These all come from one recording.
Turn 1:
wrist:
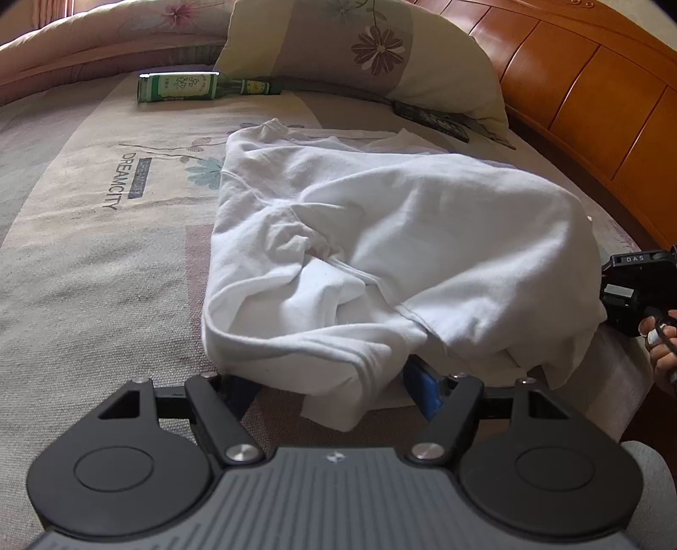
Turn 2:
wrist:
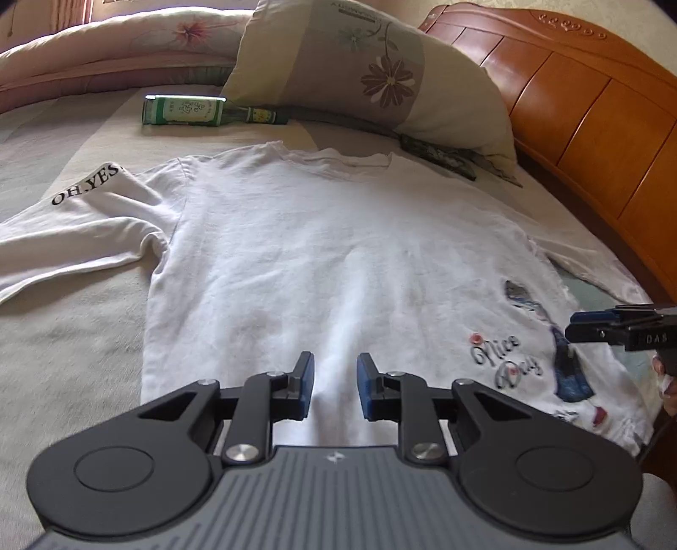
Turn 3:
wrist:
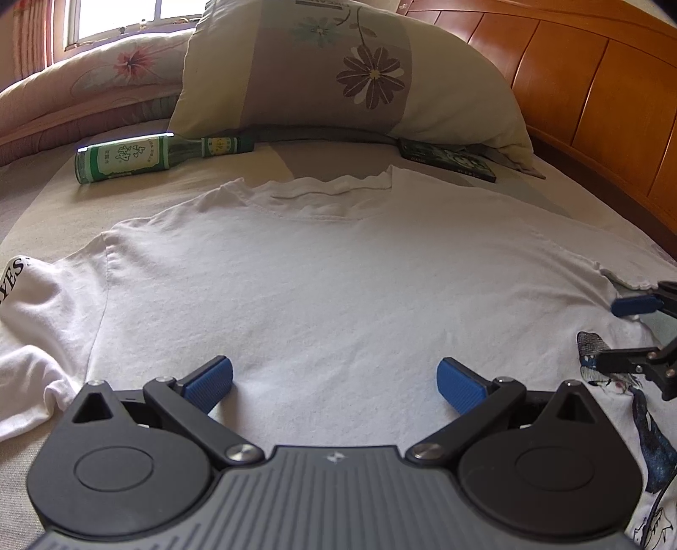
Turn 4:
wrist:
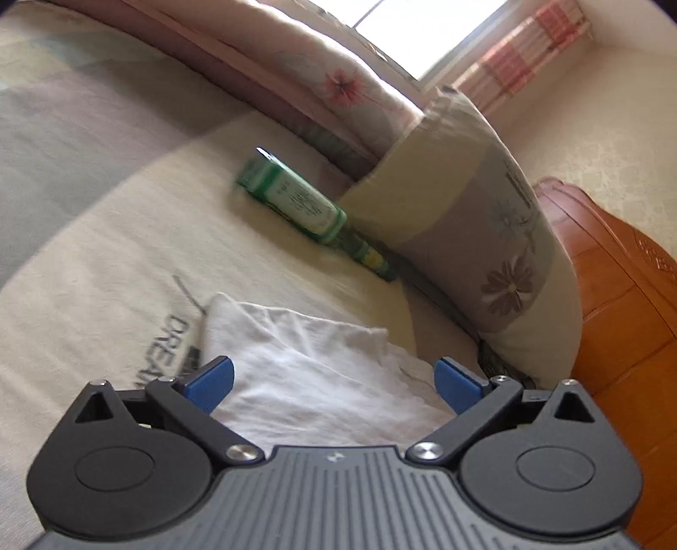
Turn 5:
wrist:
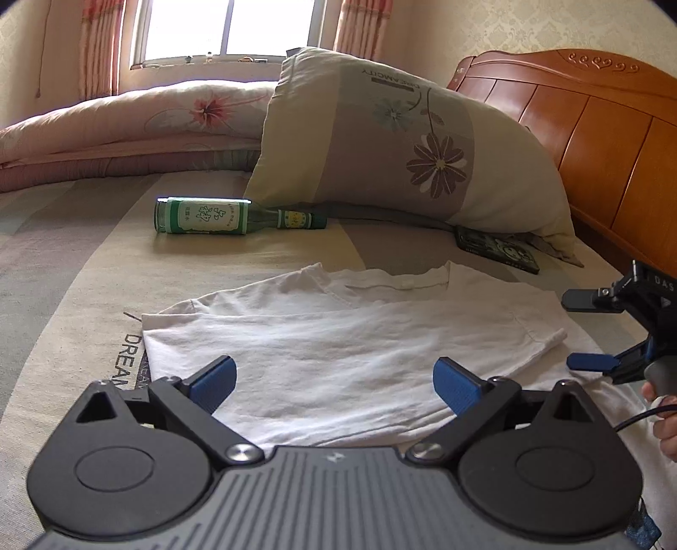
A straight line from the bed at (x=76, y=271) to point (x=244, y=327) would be 233 millimetres long.
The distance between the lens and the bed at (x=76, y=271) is 279 millimetres.
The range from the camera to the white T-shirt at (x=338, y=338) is 267 millimetres.
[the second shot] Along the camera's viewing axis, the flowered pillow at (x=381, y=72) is 472 millimetres out.
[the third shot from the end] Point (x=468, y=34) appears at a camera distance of 805 millimetres.
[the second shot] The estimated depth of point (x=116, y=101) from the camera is 440 millimetres.
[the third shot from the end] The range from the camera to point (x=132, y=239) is 216 millimetres.
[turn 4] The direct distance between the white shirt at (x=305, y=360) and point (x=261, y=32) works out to 551 millimetres.
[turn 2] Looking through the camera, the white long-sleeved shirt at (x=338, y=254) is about 265 millimetres away.
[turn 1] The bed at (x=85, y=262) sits 164 millimetres from the camera.
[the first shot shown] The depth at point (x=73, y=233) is 176 millimetres.
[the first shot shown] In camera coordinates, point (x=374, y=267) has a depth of 176 millimetres.
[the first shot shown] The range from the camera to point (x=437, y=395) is 100 millimetres.
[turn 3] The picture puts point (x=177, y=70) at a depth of 441 millimetres.
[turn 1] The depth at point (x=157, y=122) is 319 millimetres.
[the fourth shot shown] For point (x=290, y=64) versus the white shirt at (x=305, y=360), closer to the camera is the white shirt at (x=305, y=360).
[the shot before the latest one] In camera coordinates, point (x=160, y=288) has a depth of 170 millimetres.
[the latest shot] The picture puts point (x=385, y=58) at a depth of 1897 millimetres.
